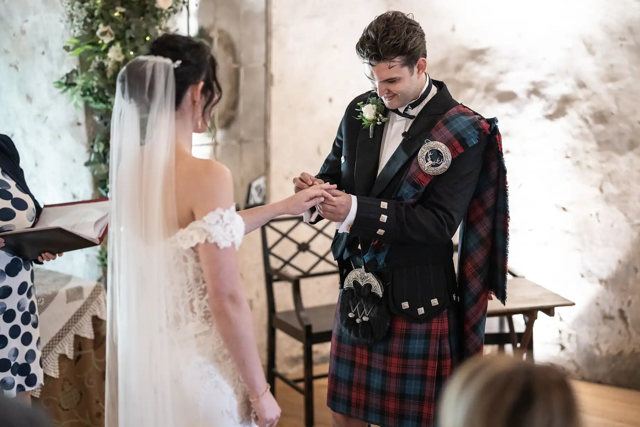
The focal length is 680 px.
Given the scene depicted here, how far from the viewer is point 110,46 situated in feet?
9.85

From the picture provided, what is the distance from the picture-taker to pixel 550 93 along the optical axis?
12.2 feet

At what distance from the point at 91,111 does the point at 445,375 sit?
2.07 m

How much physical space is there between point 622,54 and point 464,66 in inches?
33.0

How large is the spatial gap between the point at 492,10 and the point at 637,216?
1.36m

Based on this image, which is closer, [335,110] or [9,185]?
[9,185]

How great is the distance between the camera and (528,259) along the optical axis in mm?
3904

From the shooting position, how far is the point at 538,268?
12.7ft

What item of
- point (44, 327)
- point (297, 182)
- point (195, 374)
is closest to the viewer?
point (195, 374)

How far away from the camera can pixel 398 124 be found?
7.17 feet

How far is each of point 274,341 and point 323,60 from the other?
5.18ft

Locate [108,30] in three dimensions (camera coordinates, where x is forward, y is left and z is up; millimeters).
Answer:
(2954, 915, 790)

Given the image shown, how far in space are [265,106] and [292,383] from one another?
148 cm

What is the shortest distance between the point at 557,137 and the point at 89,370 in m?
2.65

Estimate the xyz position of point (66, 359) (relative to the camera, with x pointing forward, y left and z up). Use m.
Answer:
(2.87, 1.07, -0.61)

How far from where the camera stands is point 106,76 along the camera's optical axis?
10.0ft

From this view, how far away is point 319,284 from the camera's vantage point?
13.4 ft

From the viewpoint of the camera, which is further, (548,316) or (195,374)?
(548,316)

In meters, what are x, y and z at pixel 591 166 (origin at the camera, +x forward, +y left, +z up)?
(3.63, -1.44, 0.25)

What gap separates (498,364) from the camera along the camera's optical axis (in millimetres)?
1005

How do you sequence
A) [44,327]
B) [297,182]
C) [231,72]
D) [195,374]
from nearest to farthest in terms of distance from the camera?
[195,374] → [297,182] → [44,327] → [231,72]

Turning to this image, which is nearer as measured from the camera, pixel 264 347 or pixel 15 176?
pixel 15 176

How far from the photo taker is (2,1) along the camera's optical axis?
10.3 feet
